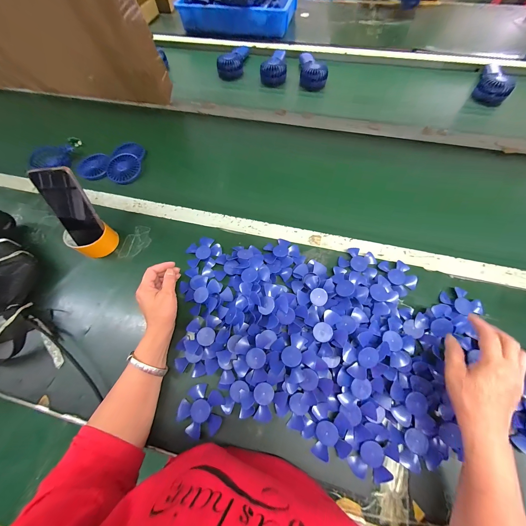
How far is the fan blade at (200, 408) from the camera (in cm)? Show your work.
Edges: (197, 384), (197, 440)
Physical span: about 9.1 cm
Span in the image = 440 - 384 = 56 px
Focal length: about 220 px
Depth = focal length * physical span / span in the image = 220 * 9.1 / 56 = 35.8 cm
